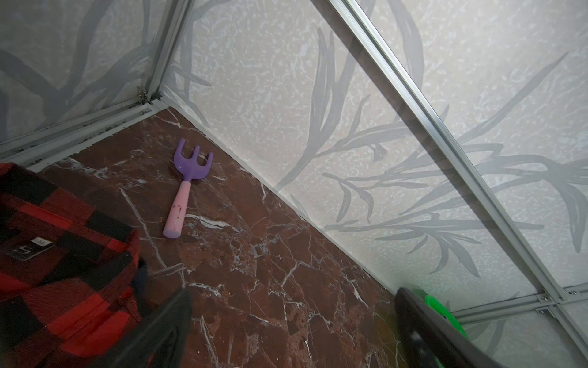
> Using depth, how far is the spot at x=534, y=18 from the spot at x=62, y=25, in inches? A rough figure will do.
Just about 28 in.
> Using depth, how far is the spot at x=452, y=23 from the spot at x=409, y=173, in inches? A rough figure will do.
Just about 11 in.
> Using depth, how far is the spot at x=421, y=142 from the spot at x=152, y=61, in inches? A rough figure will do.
Just about 25 in.
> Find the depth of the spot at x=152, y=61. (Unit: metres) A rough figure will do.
Looks like 0.45 m.
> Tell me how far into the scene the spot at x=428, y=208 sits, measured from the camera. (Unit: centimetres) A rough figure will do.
I'd estimate 57 cm.
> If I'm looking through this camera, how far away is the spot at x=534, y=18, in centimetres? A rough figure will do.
It's 33 cm away.
